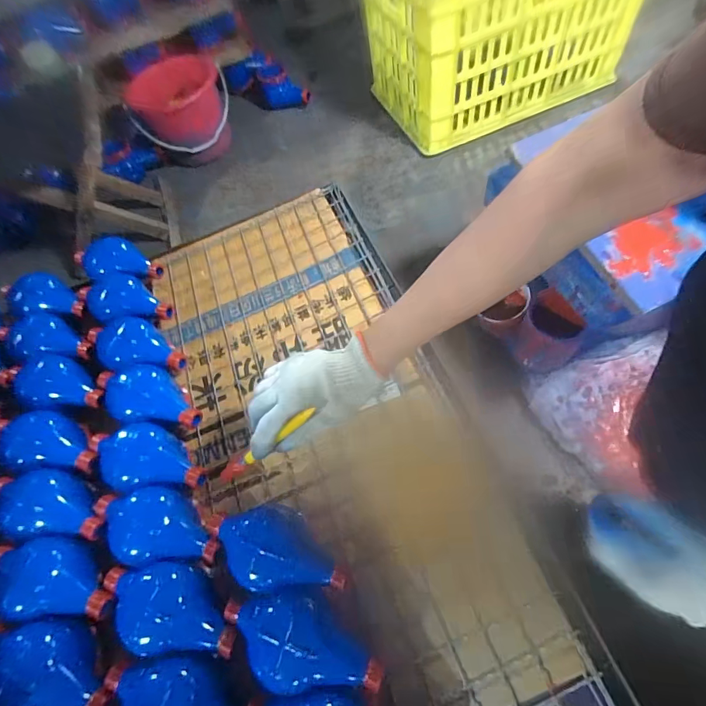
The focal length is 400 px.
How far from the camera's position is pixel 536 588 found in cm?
42.1

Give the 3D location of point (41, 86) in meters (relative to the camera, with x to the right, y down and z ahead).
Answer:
(-0.684, -0.586, 0.889)

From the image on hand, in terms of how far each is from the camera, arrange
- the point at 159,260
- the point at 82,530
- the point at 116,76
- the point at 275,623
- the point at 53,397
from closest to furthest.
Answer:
the point at 275,623 < the point at 82,530 < the point at 53,397 < the point at 159,260 < the point at 116,76

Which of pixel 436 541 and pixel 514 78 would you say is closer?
pixel 436 541

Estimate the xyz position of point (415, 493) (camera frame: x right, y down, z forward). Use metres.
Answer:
(0.078, 0.174, 0.502)

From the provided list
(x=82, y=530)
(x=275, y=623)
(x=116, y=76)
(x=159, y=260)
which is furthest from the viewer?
(x=116, y=76)

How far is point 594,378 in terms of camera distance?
23.79 inches

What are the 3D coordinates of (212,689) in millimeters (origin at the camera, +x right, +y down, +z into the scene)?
(-129, 308, 370)

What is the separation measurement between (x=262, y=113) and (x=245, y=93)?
5.7cm

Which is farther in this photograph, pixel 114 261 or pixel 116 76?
pixel 116 76

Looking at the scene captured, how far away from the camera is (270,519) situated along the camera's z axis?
42.8cm

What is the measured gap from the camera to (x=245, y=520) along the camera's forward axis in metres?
0.427

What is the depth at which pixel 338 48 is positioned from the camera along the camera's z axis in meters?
1.063

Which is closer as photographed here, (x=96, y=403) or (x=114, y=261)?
(x=96, y=403)

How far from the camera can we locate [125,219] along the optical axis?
0.825 m

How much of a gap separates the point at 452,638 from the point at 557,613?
109 mm

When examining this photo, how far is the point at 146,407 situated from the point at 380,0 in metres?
0.863

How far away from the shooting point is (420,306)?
35.2 centimetres

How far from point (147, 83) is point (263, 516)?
3.384ft

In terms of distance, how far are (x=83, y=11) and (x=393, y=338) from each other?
1.063m

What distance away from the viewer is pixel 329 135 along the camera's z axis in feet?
3.198

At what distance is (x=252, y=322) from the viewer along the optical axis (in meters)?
0.626

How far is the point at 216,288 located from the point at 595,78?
91.0 centimetres
